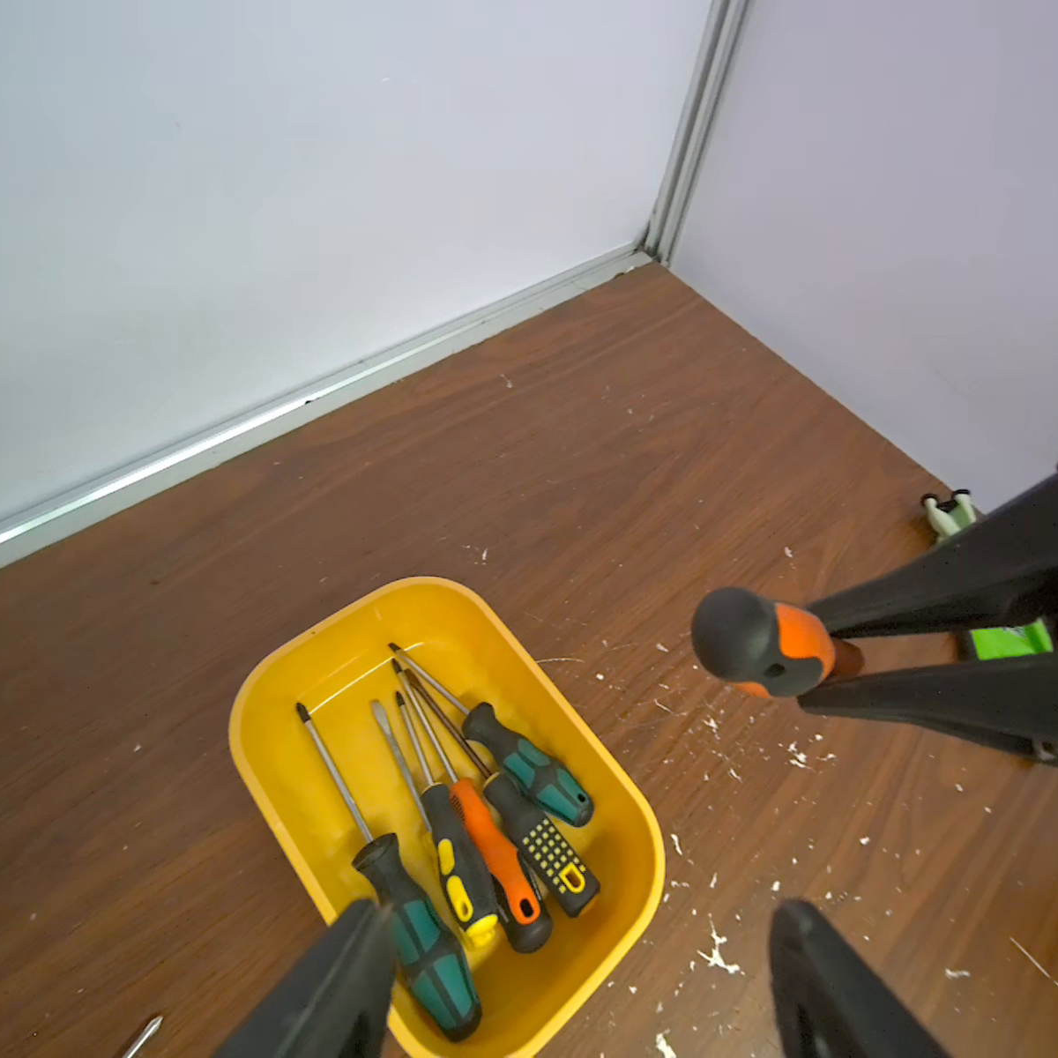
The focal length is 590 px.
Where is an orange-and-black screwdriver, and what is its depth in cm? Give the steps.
Pixel: (763, 644)
Opposite edges: (758, 695), (790, 606)
Apparent size = √((790 − 758)² + (695 − 606)²) = 95 px
Actual size ≈ 2.3 cm
Depth = focal length × actual size / apparent size = 590 × 2.3 / 95 = 14.3 cm
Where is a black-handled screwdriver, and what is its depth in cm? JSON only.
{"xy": [428, 949], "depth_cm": 31.9}
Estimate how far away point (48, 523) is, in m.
0.438
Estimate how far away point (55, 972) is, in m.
0.315
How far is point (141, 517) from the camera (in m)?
0.456
